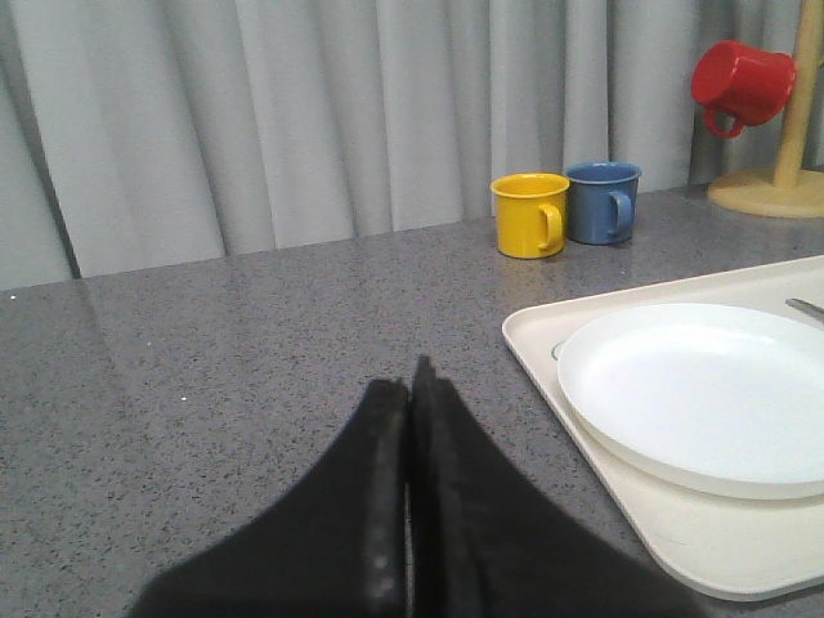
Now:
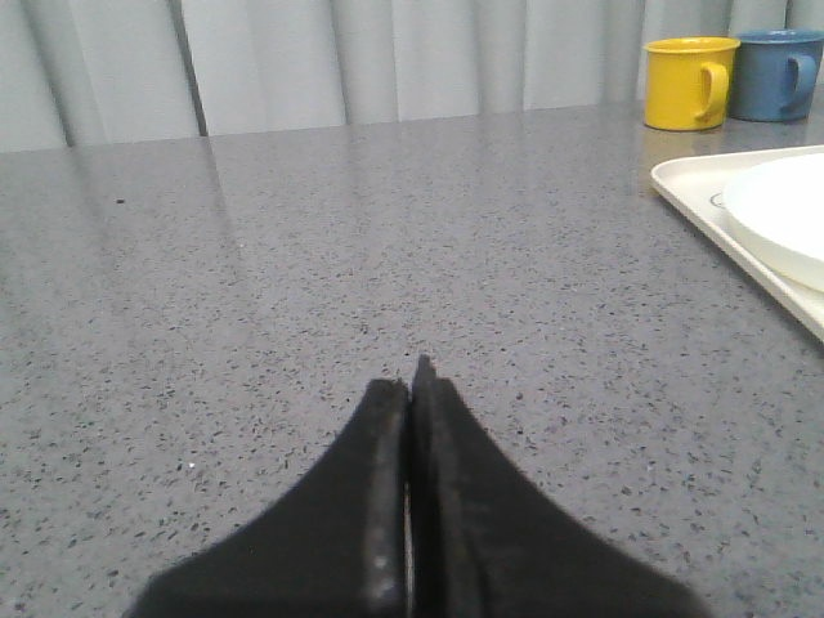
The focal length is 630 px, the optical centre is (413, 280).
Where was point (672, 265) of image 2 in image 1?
[521, 438]
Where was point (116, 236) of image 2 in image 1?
out of view
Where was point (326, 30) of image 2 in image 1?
[198, 173]
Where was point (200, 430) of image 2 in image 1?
out of view
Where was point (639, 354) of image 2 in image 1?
hidden
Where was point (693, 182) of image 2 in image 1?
[537, 330]
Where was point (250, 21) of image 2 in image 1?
[120, 169]
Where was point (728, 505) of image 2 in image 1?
out of view
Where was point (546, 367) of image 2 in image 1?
hidden
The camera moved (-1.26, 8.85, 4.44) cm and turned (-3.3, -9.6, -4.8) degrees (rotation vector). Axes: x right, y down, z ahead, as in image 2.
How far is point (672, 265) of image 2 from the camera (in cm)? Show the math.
Match in image 1: (521, 438)
Lens distortion: small
Corrected for the turn = (521, 438) rotated by (3.3, 9.6, 4.8) degrees = (619, 419)
Parallax in y = 419 − 265 = 154 px
Pixels from centre = 419 − 280 = 139 px
Depth = (focal length × move down − pixels from centre × move ahead) / parallax = (630 × 8.85 − 139 × 4.44) / 154 = (5575.5 − 617.16) / 154 = 4958.34 / 154 = 32.2 cm
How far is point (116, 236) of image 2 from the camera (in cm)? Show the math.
Match in image 1: out of view, so can't triangulate
Depth by eye ≈ 43.8 cm
